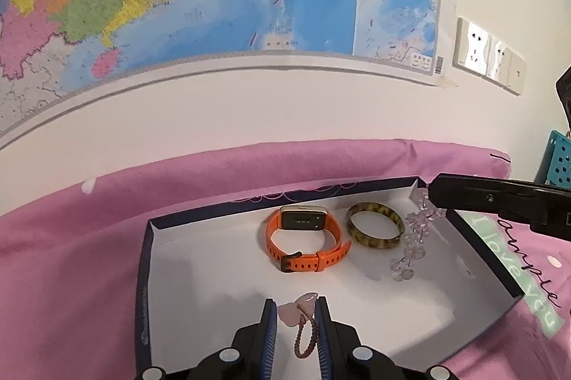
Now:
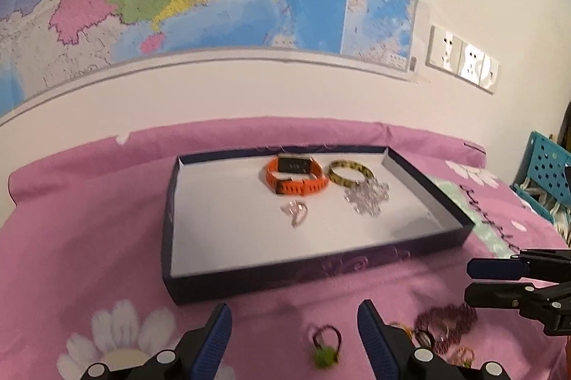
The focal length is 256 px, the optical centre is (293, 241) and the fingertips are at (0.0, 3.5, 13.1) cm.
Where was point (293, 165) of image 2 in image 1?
[301, 221]
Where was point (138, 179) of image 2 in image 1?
[108, 248]
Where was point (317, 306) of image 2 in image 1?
out of view
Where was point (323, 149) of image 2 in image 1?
[338, 191]
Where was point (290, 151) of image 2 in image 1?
[296, 199]
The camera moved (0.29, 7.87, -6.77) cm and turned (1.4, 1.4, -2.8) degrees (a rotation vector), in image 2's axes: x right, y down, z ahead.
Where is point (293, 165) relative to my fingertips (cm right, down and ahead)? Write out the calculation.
In image 1: (301, 221)
Lens distortion: small
Corrected for the turn = (301, 221) rotated by (-1.4, -1.4, 2.8) degrees = (296, 228)
Parallax in y = 228 - 165 = 63 px
Pixels from centre = 228 - 241 = -13 px
Depth = (focal length * move down - pixels from centre * move ahead) / parallax = (256 * 7.87 - (-13) * (-6.77)) / 63 = (2014.72 - 88.01) / 63 = 1926.71 / 63 = 30.6 cm
Right of the camera ~ -0.1 cm
Down from the camera ~ -9.3 cm
From the fingertips = (right, down, depth) - fingertips = (-0.1, -9.3, 30.6) - (0.0, 3.5, 13.1) = (-0.1, -12.8, 17.5) cm
Between the fingers? no
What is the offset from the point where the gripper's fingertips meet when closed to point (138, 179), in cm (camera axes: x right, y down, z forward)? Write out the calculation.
In image 1: (108, 248)
Lens distortion: too large to triangulate
Estimated depth ~ 26.4 cm
Right of the camera ~ -18.9 cm
Down from the camera ~ -7.6 cm
From the fingertips = (right, down, depth) - fingertips = (-18.9, -7.6, 26.4) - (0.0, 3.5, 13.1) = (-18.9, -11.1, 13.3) cm
Between the fingers? no
